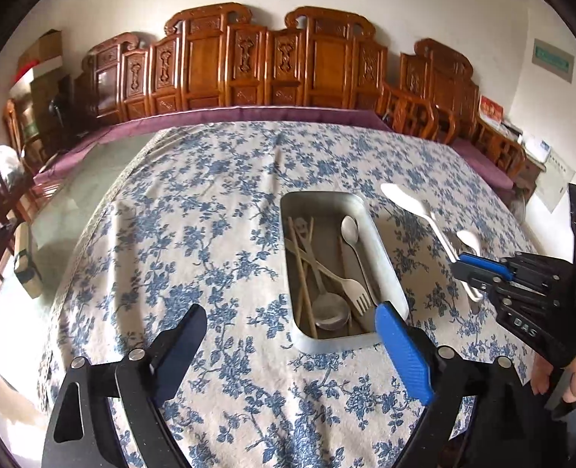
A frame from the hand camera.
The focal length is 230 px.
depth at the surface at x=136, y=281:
27.1 cm
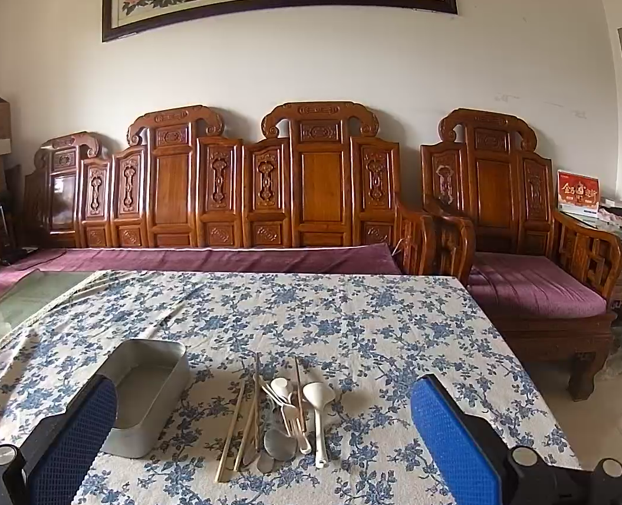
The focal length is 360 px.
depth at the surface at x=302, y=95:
158.0 cm
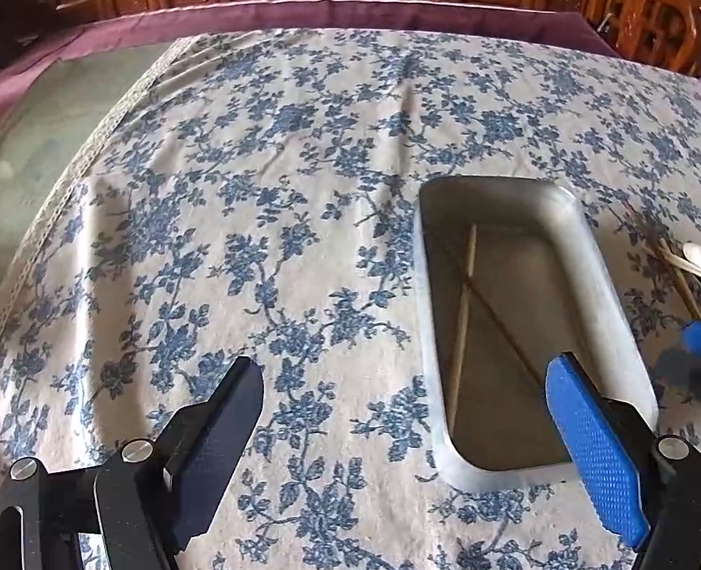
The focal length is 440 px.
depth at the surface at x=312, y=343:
29.1 cm
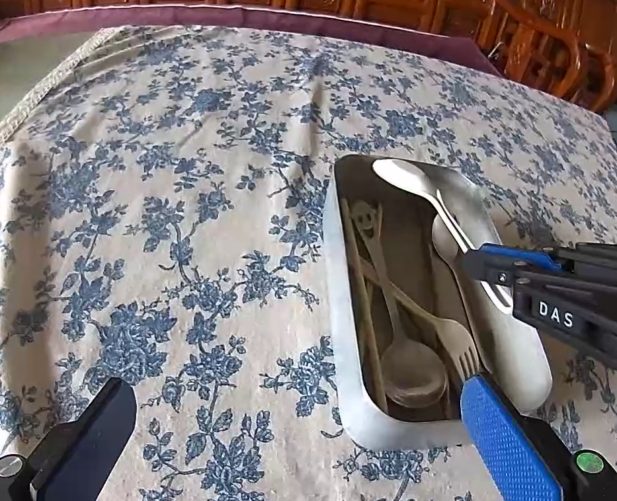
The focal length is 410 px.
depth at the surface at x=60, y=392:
20.5 cm
